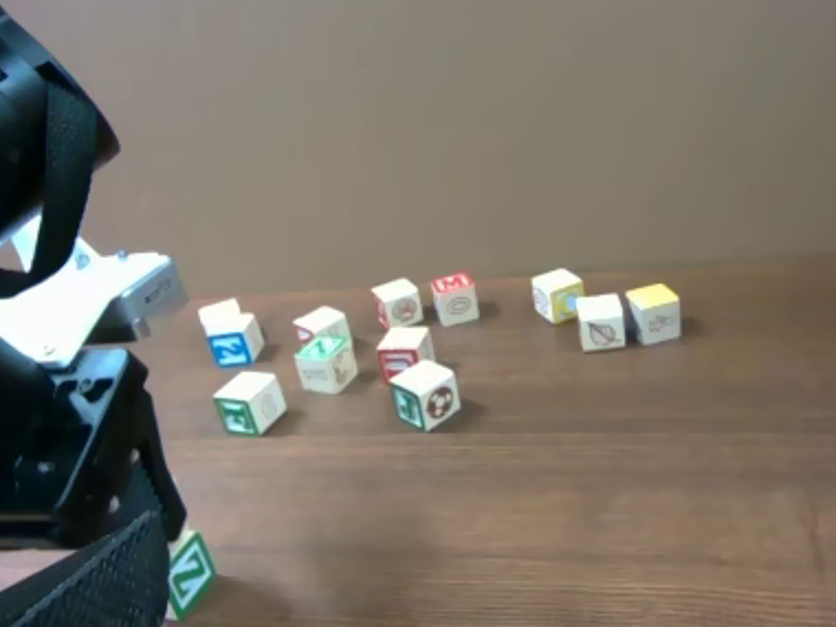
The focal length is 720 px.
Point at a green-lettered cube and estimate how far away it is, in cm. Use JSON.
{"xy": [192, 570], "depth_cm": 33.7}
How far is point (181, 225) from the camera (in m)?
0.67
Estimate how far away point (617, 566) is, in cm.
32.9
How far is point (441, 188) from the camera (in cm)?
62.3
